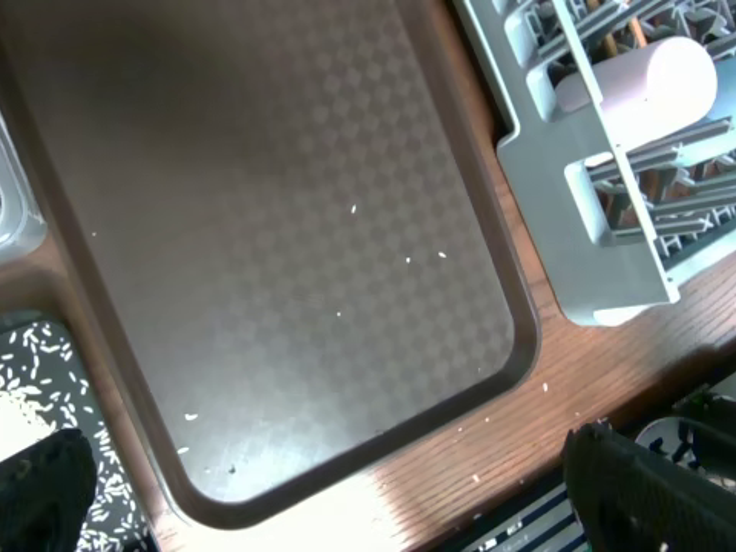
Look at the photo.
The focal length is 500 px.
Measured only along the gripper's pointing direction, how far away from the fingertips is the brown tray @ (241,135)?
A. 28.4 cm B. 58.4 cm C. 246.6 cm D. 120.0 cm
A
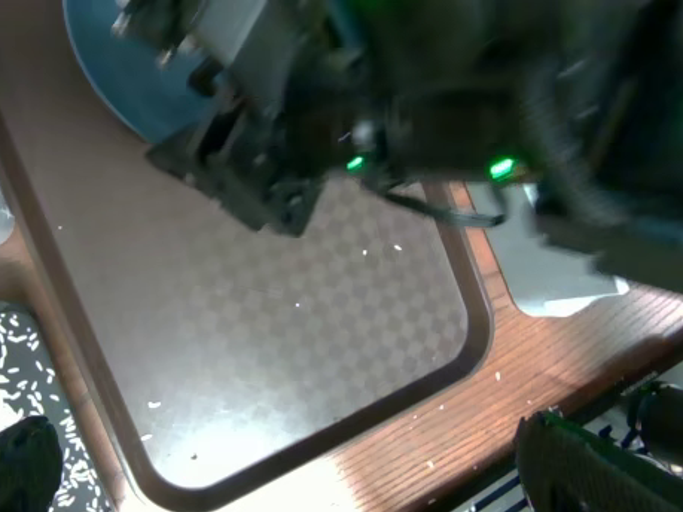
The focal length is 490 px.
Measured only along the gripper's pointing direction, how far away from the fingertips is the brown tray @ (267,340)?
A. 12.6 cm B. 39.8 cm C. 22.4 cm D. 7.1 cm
C
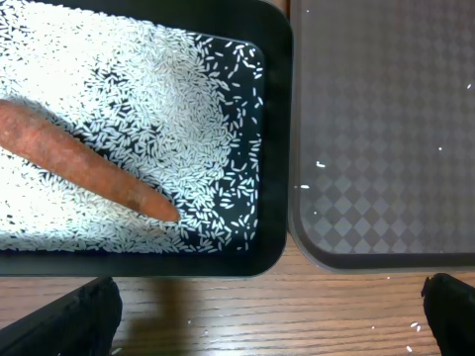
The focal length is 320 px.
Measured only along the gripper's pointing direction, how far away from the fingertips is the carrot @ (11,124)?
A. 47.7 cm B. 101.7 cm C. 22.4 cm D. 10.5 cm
D
